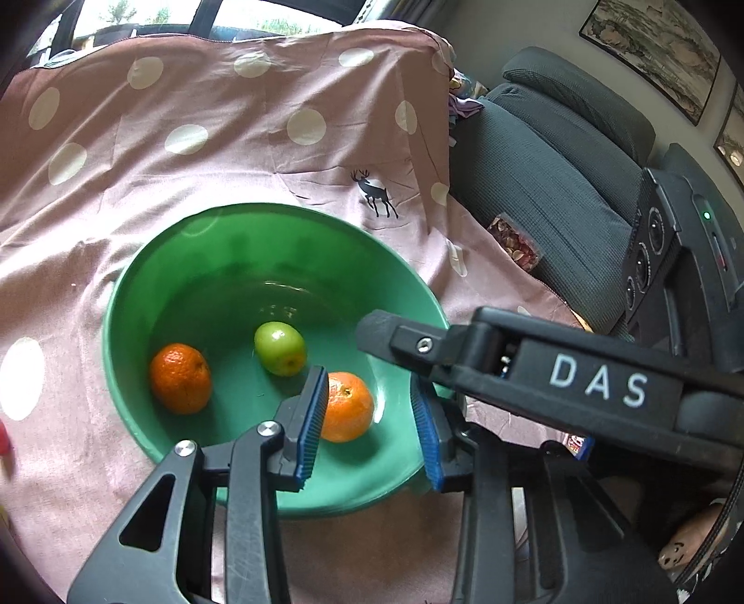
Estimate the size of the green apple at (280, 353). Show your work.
Physical size: about 3.8 cm
Endpoints: (280, 321), (280, 377)
Apparent size = 377 - 321 = 56 px
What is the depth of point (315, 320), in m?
0.236
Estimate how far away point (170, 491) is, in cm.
4.9
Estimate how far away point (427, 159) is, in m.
0.516
